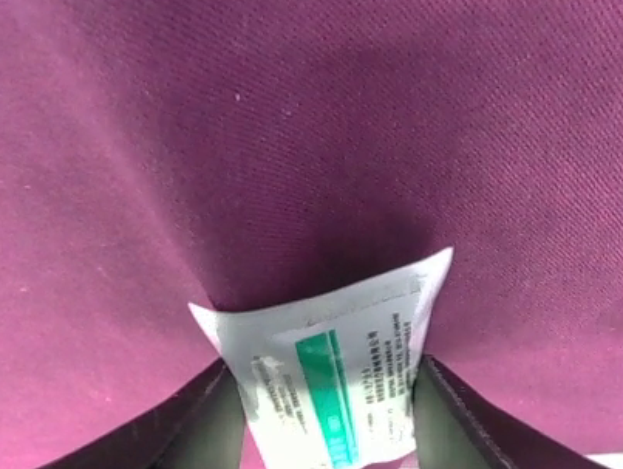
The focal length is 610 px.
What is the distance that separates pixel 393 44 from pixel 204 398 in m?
0.068

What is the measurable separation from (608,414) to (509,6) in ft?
0.470

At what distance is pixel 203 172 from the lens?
0.332 feet

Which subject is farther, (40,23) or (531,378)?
(531,378)

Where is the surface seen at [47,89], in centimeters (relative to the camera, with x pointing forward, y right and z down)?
(9.0, -3.8, -2.0)

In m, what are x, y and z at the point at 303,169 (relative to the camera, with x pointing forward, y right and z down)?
(0.101, -0.001, -0.010)

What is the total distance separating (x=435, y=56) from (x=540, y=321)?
76 mm

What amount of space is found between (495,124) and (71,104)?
63 millimetres

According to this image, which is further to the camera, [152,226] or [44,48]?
[152,226]

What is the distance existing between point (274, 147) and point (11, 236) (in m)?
0.055

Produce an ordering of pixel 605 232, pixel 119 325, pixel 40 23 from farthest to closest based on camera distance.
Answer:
1. pixel 119 325
2. pixel 605 232
3. pixel 40 23

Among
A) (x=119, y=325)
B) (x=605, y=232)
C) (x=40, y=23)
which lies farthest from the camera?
(x=119, y=325)

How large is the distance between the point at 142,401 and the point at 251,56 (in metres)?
0.120

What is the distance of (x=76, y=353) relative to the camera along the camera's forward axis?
5.93 inches

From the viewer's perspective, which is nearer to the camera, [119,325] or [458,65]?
[458,65]

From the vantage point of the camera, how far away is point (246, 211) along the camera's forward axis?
0.352 feet

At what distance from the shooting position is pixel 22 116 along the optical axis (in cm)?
9.4

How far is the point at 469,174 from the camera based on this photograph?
100 millimetres

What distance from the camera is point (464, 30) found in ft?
0.266

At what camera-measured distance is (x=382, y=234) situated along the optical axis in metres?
0.112

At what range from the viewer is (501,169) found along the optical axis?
9.9cm

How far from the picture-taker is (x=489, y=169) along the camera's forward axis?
99mm

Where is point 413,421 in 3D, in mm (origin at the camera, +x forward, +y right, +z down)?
(152, 26, 48)
